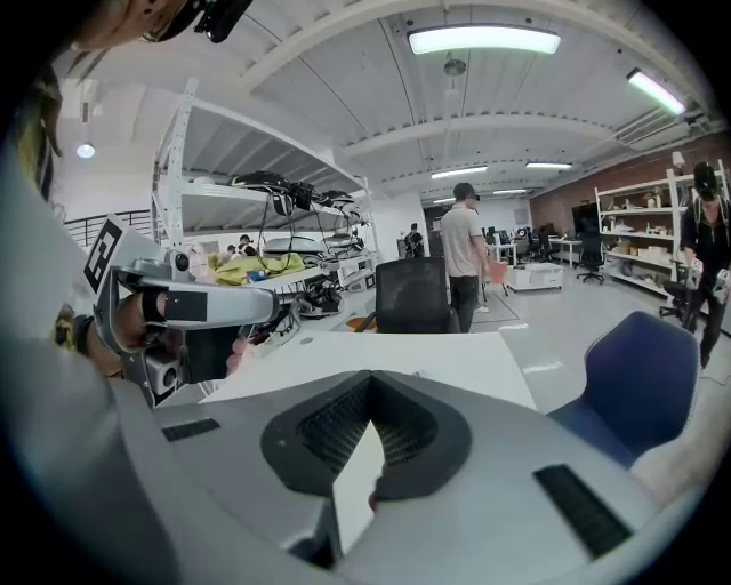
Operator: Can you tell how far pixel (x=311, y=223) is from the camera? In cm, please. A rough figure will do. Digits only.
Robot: 153
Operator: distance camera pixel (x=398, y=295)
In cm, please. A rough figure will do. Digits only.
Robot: 114
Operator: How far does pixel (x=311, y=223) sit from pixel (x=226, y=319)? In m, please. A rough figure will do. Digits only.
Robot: 1.63
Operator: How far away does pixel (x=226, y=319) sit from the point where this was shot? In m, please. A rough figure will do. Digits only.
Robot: 0.09
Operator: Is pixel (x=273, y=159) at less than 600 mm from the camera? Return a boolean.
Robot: false
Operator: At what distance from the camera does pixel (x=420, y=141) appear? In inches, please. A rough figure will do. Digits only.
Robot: 97
